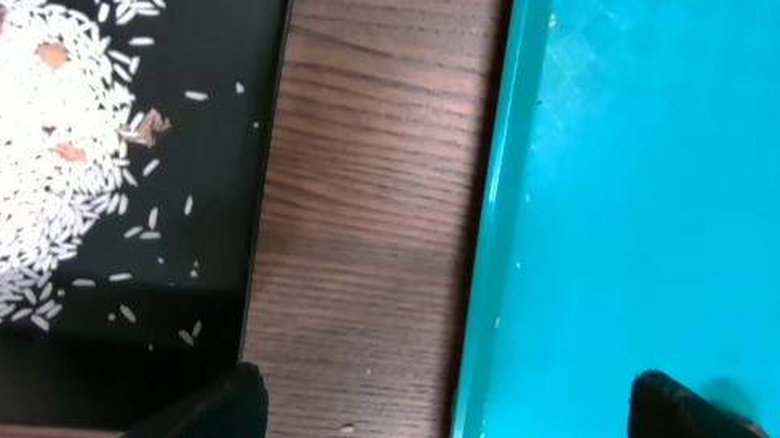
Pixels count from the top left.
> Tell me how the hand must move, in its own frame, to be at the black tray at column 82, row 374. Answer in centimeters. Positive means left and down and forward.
12, 5, 6
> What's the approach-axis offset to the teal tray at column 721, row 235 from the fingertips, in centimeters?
11
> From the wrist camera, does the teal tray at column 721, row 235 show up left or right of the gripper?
right
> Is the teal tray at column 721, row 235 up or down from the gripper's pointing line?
down
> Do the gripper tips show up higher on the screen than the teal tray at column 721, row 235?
no
